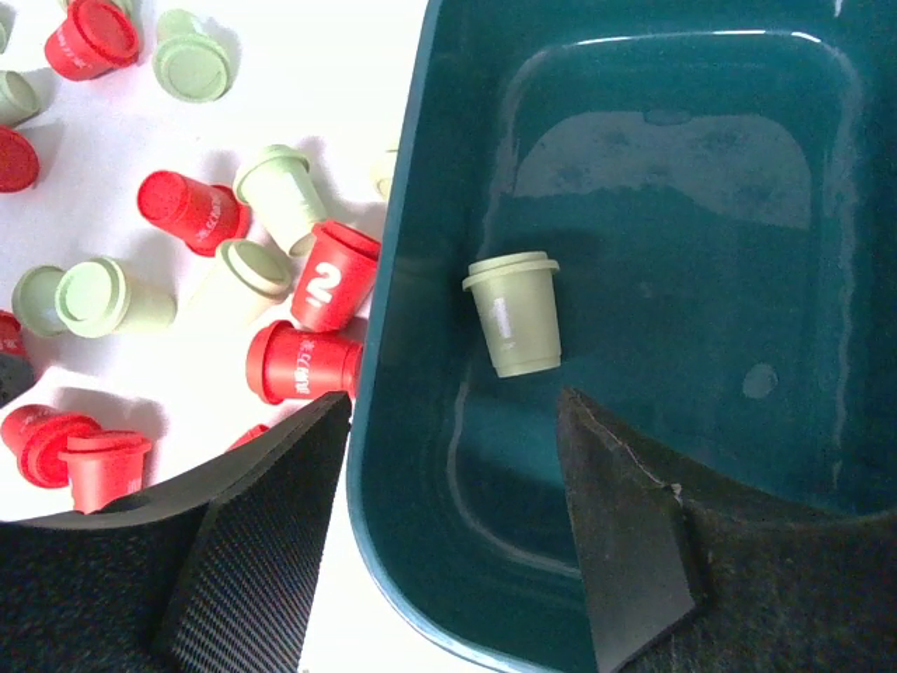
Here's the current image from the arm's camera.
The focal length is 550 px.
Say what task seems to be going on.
Sorting small cups into a bin
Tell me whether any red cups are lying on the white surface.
Yes, several red cups are lying on the white surface.
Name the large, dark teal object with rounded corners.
A plastic bin
how far left or right do the fingers have to go to be in line with the dark teal basket seen at (x=421, y=182)
Answer in mm.
Left by 5 mm.
How far should I advance the hand so its fingertips are level with the dark teal basket seen at (x=421, y=182)? Answer in mm.
79 mm.
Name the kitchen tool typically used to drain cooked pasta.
A colander
